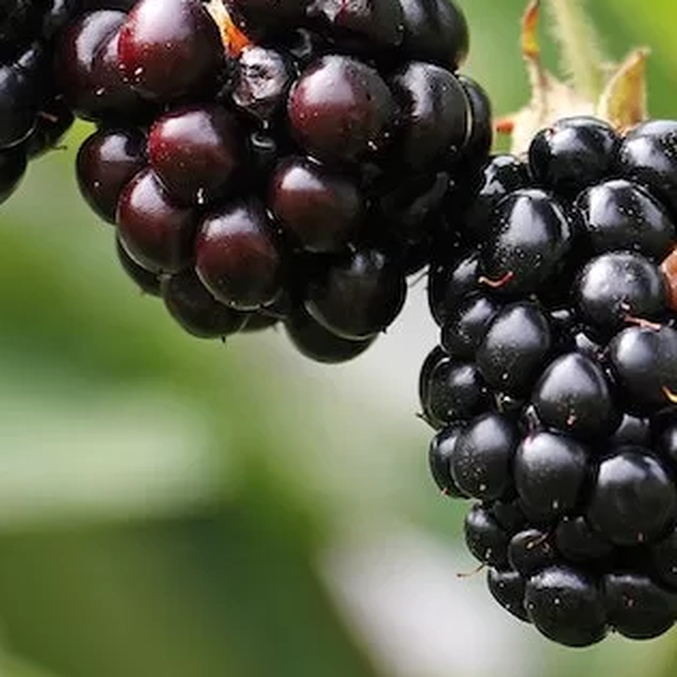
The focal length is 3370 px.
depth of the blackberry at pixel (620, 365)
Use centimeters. ~15.1 centimeters
